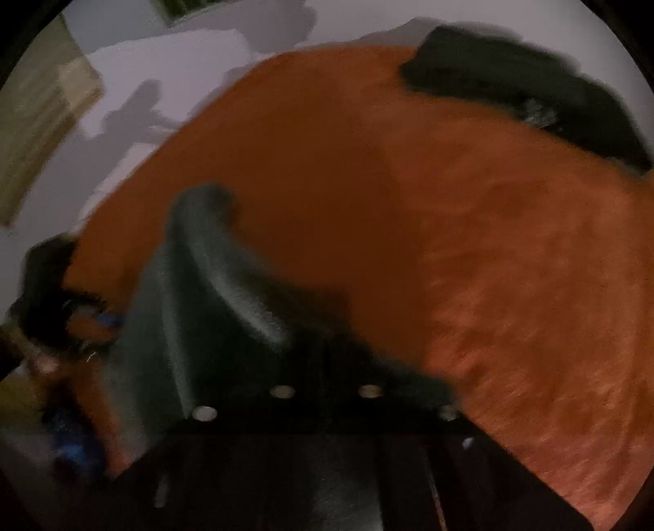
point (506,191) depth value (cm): 21
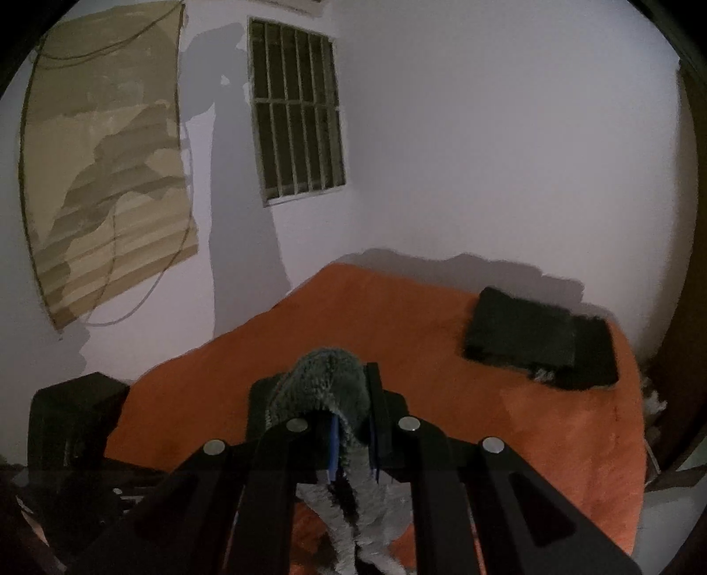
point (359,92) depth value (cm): 108
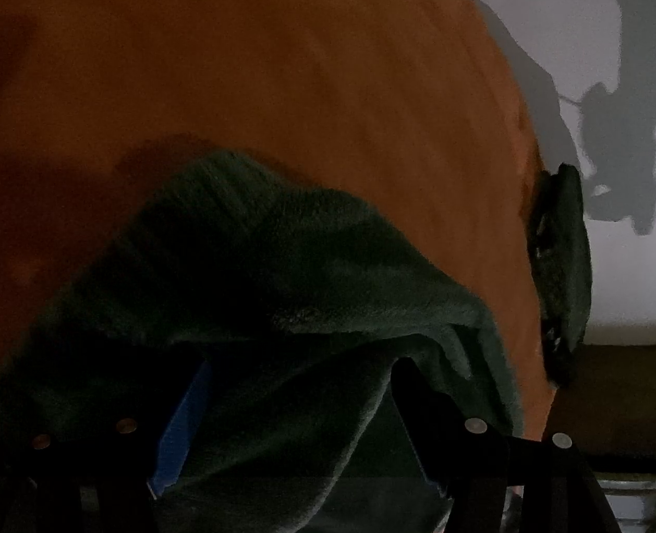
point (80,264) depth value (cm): 10
